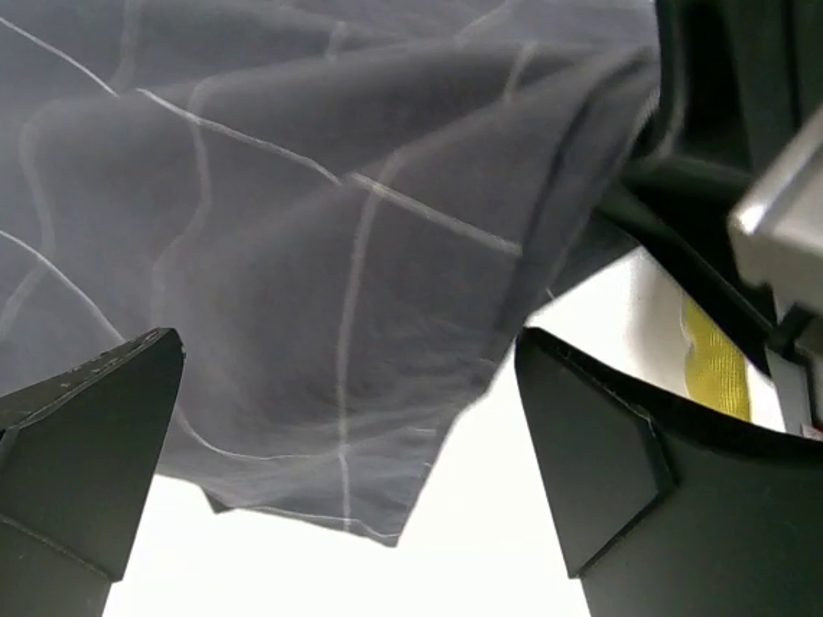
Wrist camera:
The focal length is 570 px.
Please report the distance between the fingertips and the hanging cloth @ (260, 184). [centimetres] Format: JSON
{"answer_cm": 13.6}
